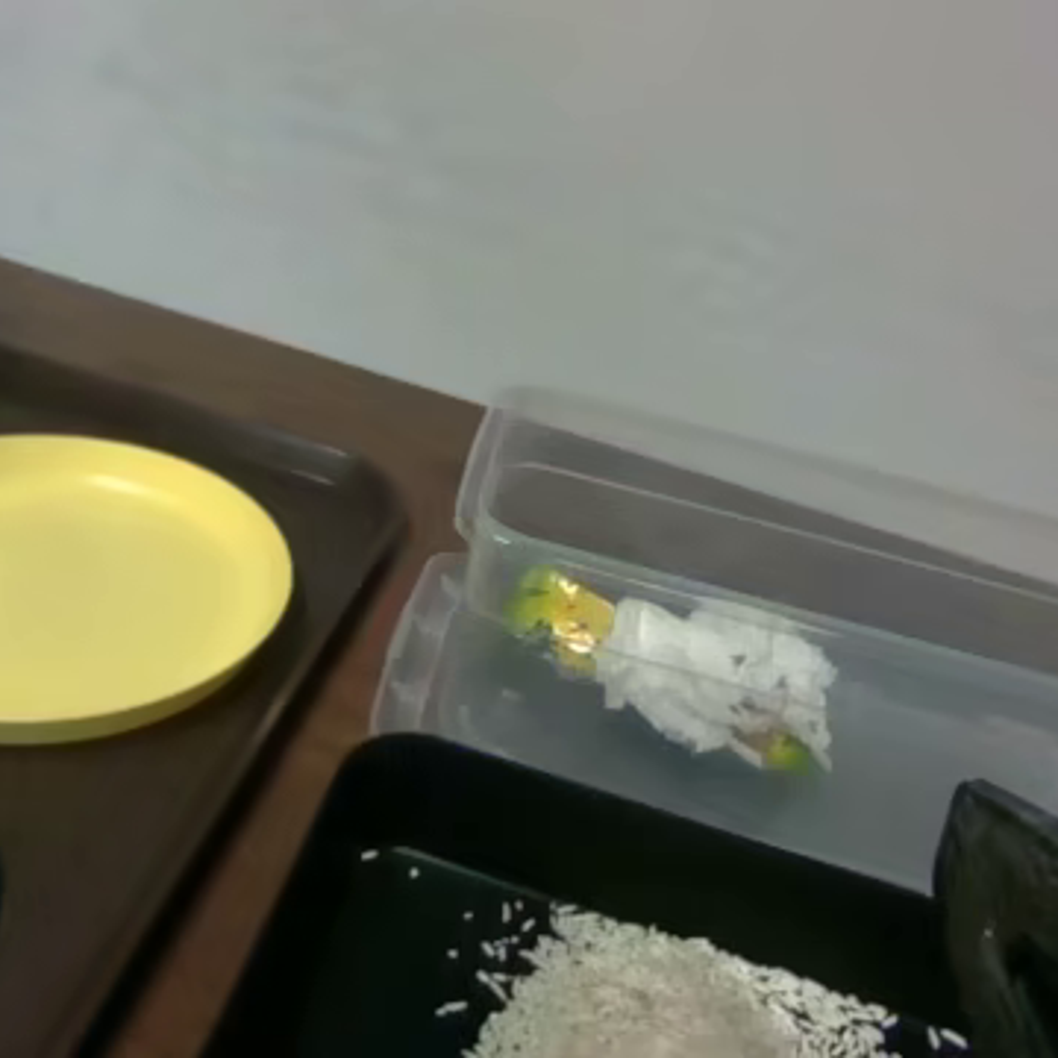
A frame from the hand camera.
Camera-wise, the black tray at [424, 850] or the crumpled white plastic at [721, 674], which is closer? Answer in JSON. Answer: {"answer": "black tray"}
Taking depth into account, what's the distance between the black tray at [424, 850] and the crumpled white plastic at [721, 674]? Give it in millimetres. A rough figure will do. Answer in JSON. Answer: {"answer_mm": 132}
